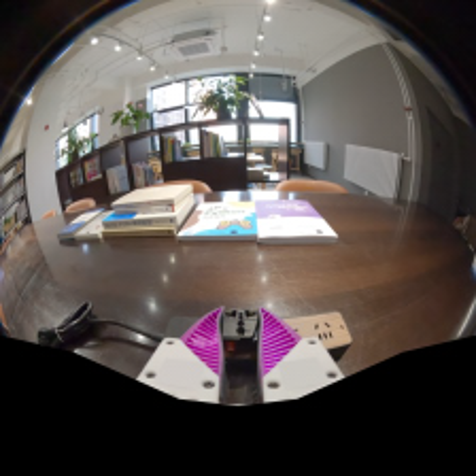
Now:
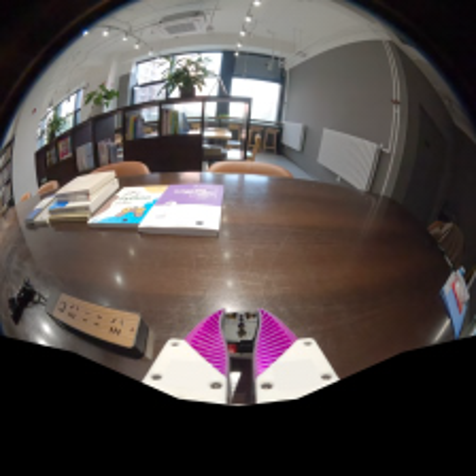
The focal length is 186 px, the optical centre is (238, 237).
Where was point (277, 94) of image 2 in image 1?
[294, 114]
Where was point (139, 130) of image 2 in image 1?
[177, 153]
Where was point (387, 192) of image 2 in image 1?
[414, 197]
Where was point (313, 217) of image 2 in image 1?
[386, 224]
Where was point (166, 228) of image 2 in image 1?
[291, 237]
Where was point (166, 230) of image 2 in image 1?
[290, 239]
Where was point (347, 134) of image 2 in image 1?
[369, 148]
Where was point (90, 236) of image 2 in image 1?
[190, 250]
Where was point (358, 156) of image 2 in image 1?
[382, 167]
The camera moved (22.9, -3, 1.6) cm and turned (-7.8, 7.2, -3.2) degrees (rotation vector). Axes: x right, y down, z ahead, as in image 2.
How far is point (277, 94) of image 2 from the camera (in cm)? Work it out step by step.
Match in image 1: (294, 114)
Lens distortion: too large to triangulate
Depth by eye ≈ 456.6 cm
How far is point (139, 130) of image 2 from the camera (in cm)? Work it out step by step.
Match in image 1: (177, 153)
Lens distortion: too large to triangulate
Depth by eye ≈ 136.0 cm
